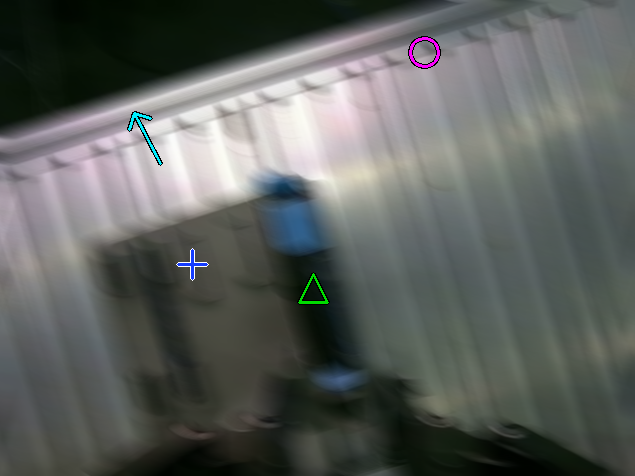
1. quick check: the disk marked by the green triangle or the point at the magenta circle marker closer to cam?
the disk marked by the green triangle
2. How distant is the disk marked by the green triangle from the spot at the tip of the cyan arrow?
26.7 centimeters
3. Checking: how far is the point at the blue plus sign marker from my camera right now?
34.3 centimeters
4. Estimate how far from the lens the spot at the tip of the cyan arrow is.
35.9 centimeters
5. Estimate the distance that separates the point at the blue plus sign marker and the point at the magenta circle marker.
28.6 centimeters
